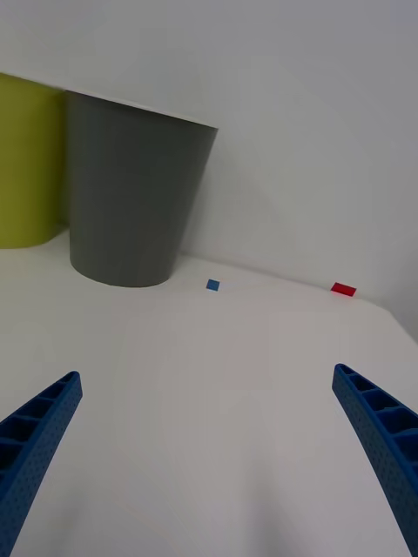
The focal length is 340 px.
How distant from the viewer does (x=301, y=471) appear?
26.7 centimetres

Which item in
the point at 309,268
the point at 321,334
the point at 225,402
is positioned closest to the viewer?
the point at 225,402

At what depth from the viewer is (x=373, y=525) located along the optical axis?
0.788 ft

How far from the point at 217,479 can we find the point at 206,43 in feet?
1.84

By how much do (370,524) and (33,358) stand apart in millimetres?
301

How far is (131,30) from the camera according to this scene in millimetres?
505

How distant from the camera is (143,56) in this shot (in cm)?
51.7

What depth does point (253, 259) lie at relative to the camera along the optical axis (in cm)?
65.1

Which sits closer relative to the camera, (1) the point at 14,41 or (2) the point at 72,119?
(2) the point at 72,119

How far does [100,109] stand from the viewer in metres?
0.36

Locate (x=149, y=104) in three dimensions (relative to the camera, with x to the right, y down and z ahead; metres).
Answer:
(-0.090, -0.285, 0.546)

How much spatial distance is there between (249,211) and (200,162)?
0.643ft

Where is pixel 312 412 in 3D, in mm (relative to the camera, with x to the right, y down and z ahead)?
(104, 129, 332)

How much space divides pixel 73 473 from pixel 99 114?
33.9cm

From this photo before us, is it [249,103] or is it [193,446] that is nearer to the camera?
[193,446]

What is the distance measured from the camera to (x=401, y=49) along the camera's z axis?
1.592 feet

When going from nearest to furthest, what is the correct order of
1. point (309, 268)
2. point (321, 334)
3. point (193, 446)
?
point (193, 446), point (321, 334), point (309, 268)

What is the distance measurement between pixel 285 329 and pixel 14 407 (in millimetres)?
338

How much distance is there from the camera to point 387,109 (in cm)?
52.0

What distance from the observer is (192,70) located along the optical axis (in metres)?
0.52

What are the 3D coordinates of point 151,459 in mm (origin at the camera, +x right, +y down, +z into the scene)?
(-39, 129, 247)

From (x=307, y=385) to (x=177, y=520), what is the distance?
0.21 metres
